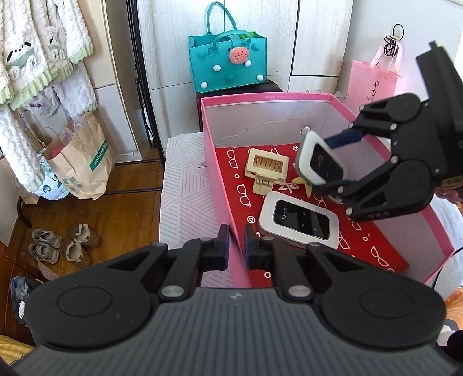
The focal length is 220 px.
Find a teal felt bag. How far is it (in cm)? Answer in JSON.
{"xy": [228, 62], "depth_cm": 71.7}
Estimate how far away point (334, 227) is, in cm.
23.1
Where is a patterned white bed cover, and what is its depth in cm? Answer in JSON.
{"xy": [185, 191], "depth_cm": 29.7}
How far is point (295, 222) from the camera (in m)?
0.231
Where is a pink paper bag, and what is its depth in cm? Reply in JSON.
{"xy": [373, 82], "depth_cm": 77.8}
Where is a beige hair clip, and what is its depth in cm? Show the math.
Location: (265, 168)
Opposite edges: (261, 194), (270, 152)
Size in pixels = sqrt((270 - 261)^2 + (194 - 152)^2) = 43 px
Physical size ≈ 5.4 cm
Distance from the camera = focal length * physical size / size in pixels = 220 * 5.4 / 43 = 27.6 cm
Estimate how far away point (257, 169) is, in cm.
26.3
